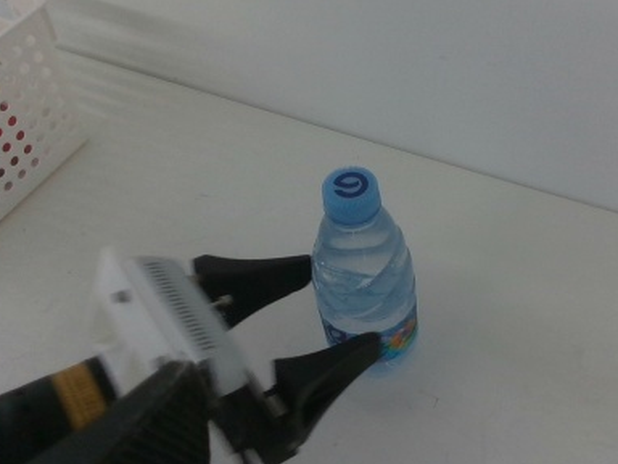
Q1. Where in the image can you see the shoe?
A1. The camera can't see the shoe from here.

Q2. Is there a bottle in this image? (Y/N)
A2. Y.

